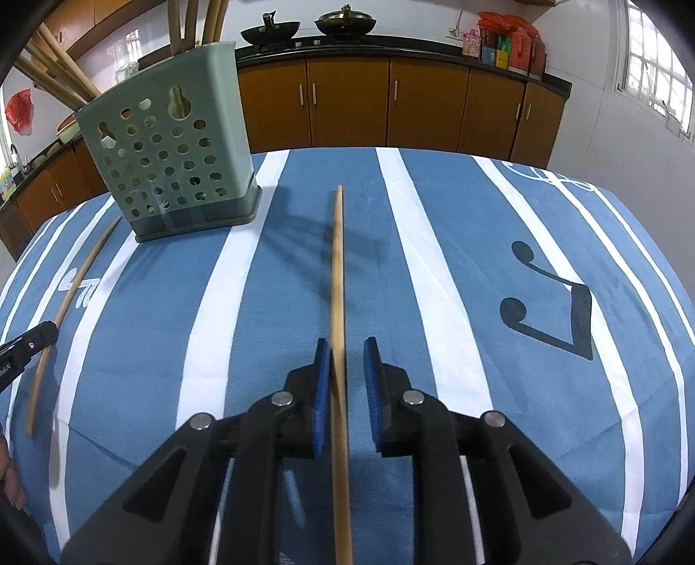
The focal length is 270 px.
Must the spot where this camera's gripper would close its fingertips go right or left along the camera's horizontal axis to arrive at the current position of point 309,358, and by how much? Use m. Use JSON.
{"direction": "left", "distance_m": 0.020}

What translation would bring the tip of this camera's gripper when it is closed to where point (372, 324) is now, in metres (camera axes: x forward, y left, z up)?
(0.013, -0.013, 0.014)

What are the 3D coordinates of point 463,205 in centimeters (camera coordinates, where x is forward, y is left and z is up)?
(21.9, -10.6, 7.0)

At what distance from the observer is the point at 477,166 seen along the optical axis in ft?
0.92

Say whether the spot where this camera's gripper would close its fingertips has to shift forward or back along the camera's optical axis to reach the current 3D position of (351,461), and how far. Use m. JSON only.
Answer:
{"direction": "back", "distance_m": 0.032}

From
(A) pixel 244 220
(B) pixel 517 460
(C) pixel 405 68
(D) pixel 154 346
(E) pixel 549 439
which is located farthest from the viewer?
(C) pixel 405 68

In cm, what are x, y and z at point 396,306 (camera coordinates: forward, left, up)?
(15.0, -2.8, -1.3)

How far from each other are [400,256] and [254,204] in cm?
13.1

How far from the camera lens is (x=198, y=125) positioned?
13.2cm

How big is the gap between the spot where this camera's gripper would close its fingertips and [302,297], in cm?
4.7

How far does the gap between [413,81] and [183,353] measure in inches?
54.10

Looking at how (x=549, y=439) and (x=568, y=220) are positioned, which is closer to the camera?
(x=549, y=439)

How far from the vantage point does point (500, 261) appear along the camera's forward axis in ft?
0.57

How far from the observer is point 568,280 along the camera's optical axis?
16.2 centimetres

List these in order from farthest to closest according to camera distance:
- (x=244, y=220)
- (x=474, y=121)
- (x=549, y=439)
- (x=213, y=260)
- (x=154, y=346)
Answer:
(x=474, y=121), (x=244, y=220), (x=213, y=260), (x=154, y=346), (x=549, y=439)

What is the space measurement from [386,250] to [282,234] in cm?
7.7

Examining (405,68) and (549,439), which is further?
(405,68)

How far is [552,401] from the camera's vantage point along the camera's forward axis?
105 millimetres

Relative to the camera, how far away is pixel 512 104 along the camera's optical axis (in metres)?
1.02

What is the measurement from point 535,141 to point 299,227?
1779mm

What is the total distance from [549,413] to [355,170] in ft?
0.87

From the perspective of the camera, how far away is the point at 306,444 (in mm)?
63

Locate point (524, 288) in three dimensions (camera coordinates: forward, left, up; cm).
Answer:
(15.7, -12.5, -0.4)

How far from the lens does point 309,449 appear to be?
0.208 feet

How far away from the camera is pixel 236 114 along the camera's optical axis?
0.15m

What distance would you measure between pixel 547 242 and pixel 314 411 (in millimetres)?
238

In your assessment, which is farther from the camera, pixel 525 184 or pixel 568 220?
pixel 525 184
